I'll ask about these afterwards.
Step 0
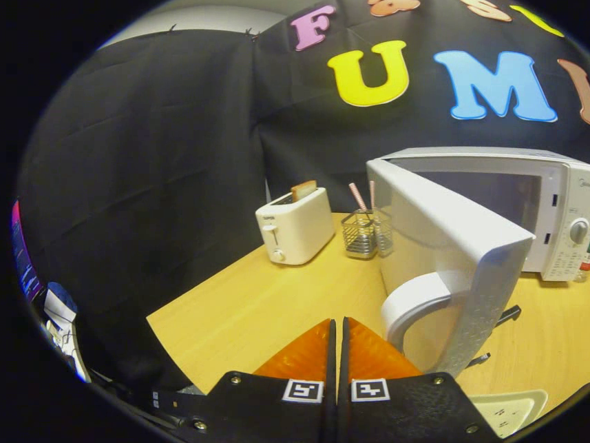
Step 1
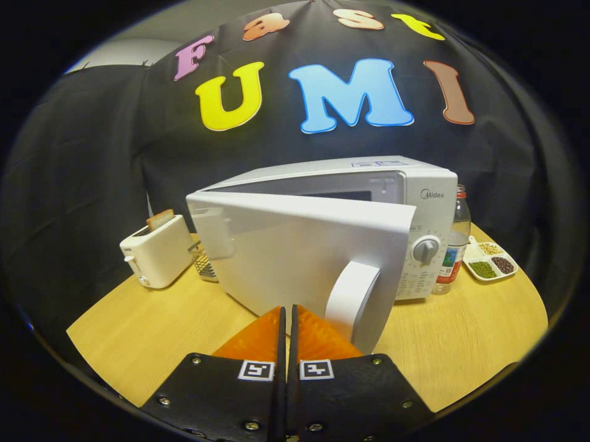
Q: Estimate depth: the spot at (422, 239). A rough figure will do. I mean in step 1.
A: It's roughly 0.22 m from the lens.
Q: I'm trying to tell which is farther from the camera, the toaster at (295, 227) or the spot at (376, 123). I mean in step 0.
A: The spot at (376, 123) is more distant.
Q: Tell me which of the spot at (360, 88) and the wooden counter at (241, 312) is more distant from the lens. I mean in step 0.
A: The spot at (360, 88) lies farther out.
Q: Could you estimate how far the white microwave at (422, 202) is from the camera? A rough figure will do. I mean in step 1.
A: 0.20 m, roughly.
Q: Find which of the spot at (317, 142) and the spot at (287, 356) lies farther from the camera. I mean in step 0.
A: The spot at (317, 142) lies farther out.
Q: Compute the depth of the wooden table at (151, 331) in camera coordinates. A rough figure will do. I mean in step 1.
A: The camera is 0.26 m from the wooden table at (151, 331).
